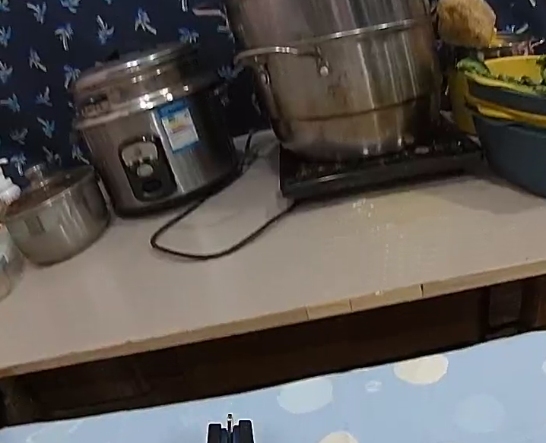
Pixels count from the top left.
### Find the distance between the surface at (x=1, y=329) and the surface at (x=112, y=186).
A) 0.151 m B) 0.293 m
B)

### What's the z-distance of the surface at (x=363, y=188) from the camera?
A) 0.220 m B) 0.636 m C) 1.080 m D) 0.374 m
B)

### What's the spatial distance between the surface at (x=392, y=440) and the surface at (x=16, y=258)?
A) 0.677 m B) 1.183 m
A)

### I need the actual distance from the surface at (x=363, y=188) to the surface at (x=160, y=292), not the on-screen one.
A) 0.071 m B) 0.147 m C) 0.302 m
C)

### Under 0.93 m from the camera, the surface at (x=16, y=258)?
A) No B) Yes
B)

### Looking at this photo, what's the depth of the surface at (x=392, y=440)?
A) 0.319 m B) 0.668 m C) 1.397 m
A)

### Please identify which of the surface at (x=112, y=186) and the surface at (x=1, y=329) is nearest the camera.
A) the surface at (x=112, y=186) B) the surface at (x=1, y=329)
B)

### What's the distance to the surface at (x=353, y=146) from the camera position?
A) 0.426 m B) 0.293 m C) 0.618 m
C)

